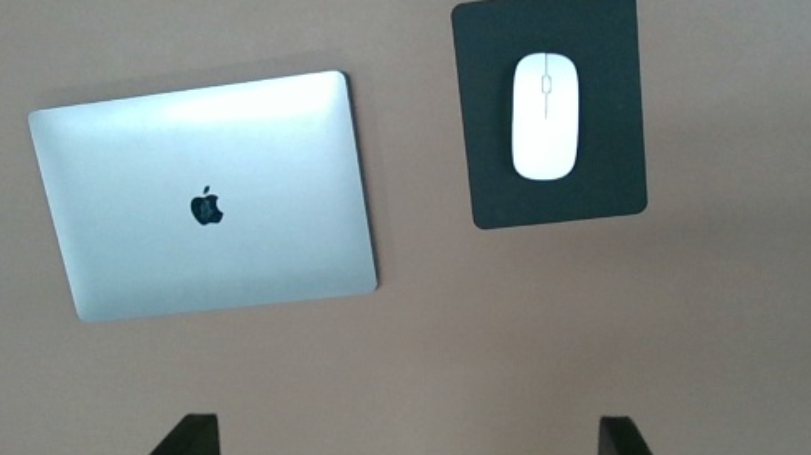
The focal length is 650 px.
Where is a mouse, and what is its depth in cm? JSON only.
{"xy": [545, 75], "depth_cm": 56.2}
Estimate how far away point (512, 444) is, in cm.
66.3
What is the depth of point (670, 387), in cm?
64.5
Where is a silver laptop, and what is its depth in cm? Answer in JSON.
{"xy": [216, 198], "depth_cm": 61.0}
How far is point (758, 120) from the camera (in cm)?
59.0
